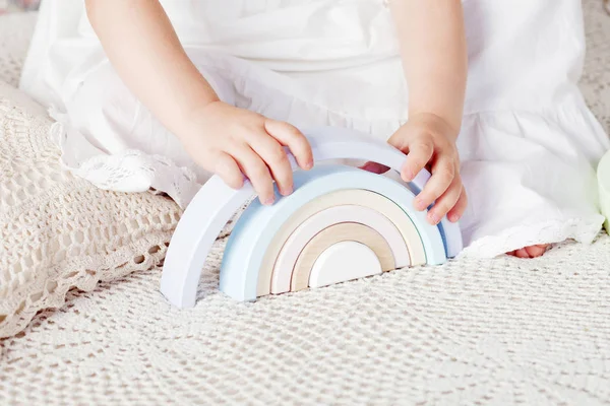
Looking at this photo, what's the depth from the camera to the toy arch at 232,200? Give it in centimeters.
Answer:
approx. 72.9 centimetres
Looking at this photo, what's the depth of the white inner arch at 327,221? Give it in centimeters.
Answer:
approx. 76.0 centimetres
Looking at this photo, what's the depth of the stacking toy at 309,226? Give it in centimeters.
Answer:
approx. 75.4 centimetres
